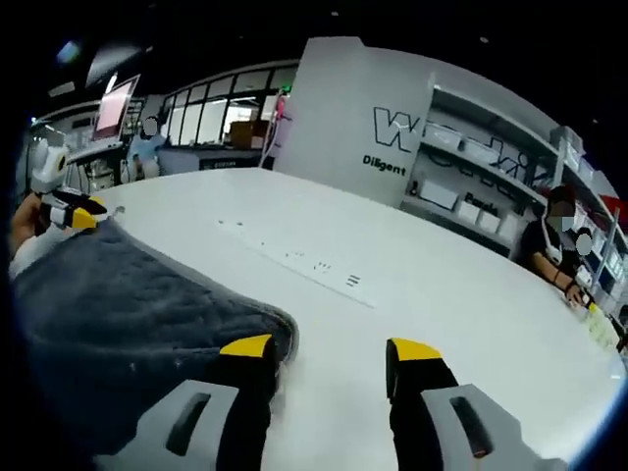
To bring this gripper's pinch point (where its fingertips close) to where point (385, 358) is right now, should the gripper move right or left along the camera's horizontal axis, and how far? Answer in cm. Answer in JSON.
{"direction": "right", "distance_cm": 4.0}

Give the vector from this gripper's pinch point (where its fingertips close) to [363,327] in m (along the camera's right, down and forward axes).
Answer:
(0.025, 0.023, 0.060)

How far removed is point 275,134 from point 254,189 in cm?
206.1

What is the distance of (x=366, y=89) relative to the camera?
1927 millimetres

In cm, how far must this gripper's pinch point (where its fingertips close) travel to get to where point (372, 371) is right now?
5.4

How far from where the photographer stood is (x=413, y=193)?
6.591 ft

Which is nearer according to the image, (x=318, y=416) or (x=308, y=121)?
(x=318, y=416)

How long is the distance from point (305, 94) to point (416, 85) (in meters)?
1.362

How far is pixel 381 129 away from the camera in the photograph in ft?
6.825

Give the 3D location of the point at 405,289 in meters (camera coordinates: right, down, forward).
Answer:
(0.108, 0.061, 0.264)

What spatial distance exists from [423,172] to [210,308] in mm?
2422

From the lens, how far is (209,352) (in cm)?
10.3

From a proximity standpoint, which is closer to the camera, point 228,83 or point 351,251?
point 351,251

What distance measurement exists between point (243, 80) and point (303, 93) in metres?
1.980

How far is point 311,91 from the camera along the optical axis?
6.765 feet

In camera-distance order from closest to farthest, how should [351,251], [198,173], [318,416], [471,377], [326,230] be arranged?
1. [318,416]
2. [471,377]
3. [351,251]
4. [326,230]
5. [198,173]

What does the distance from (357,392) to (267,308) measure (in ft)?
0.311

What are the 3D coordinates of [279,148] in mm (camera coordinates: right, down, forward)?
(-602, -1240, 2412)

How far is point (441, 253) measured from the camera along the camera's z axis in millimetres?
435

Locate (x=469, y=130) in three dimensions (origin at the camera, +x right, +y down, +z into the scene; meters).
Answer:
(1.627, -1.312, 1.669)

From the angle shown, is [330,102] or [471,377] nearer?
[471,377]

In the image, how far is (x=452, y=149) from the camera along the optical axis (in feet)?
4.708

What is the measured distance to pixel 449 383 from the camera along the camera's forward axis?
0.062 m

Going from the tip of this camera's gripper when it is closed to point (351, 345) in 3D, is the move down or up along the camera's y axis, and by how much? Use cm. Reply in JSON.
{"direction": "down", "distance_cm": 3.1}

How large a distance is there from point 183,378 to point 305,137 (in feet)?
8.652

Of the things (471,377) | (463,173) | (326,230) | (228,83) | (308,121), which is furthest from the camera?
(228,83)

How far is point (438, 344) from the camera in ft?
0.580
